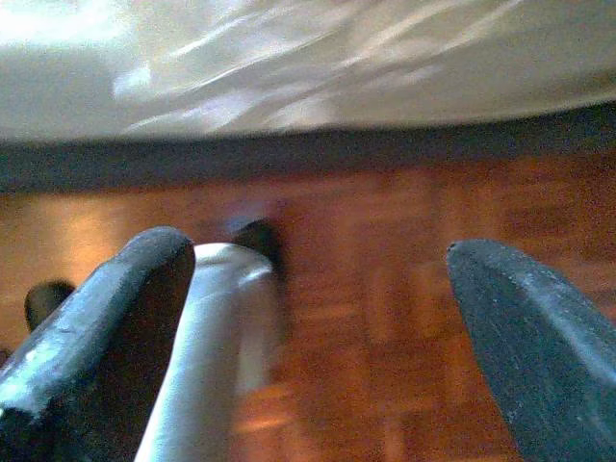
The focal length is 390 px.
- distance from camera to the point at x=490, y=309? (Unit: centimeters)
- Maybe 8.0 centimeters.
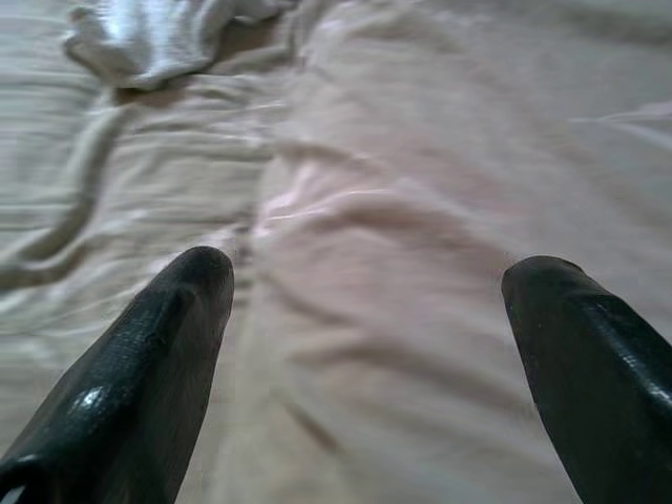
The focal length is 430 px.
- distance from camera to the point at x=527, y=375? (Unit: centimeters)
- Maybe 9.2 centimeters.
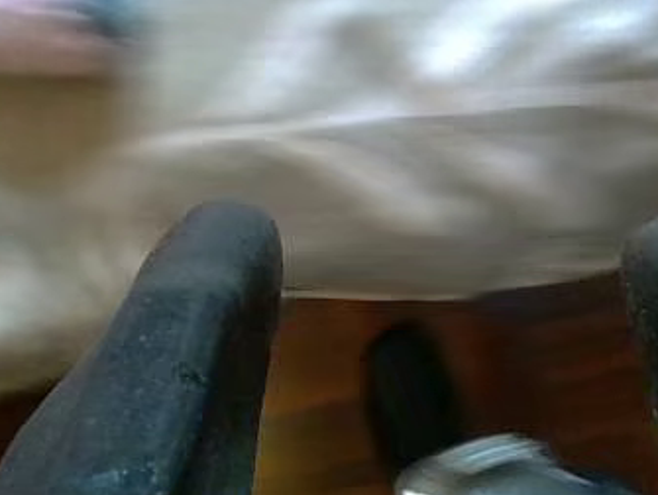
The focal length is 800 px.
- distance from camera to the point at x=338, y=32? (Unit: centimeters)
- Maybe 21.6 centimeters.
